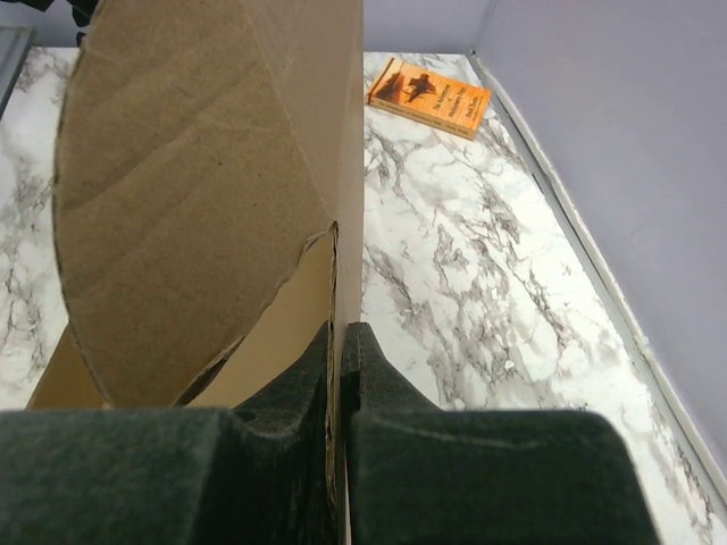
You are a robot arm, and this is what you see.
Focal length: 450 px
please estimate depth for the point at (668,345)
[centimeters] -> about 48.6 cm
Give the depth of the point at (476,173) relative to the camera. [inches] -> about 24.6 in
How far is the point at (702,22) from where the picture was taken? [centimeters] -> about 42.5 cm
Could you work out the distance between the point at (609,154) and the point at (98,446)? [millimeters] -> about 631 mm
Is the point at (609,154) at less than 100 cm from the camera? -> yes
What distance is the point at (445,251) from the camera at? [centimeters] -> about 53.7 cm
